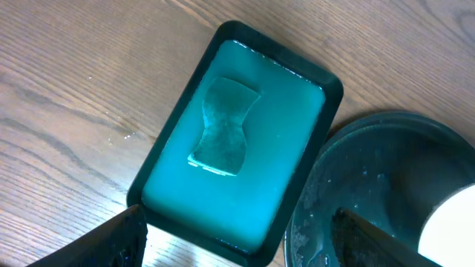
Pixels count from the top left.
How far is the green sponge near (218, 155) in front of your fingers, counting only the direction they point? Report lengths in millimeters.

187 millimeters from the fingertips.

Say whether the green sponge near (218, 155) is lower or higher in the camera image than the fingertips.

In the camera image, the green sponge near (218, 155) appears higher than the fingertips.

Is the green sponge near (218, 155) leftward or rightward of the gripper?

Pretty sure it's left.

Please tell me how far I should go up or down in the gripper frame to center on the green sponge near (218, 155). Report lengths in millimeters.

Shift 84 millimeters down.

